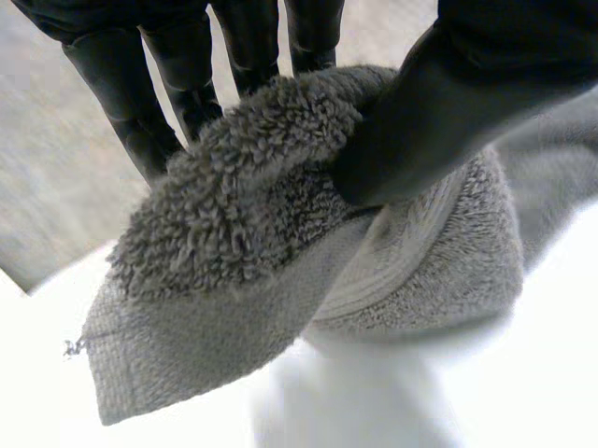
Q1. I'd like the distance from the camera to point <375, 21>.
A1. 731 millimeters.

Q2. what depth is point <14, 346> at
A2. 470 millimeters.

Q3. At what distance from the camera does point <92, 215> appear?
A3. 670 millimeters.

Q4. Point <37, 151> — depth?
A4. 612 millimeters.

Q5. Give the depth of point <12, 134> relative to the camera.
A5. 594 millimeters.

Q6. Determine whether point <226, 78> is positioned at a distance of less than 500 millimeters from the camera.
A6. No.

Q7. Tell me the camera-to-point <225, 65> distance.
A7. 665 millimeters.

